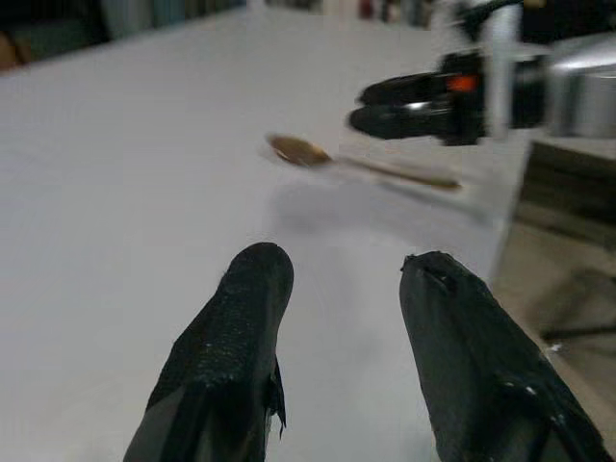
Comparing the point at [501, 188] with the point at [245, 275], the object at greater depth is the point at [501, 188].
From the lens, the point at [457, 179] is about 386 millimetres away.
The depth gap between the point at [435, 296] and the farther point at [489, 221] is 261 millimetres.
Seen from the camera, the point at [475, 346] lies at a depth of 67 millimetres.
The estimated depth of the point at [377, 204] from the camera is 354 millimetres.
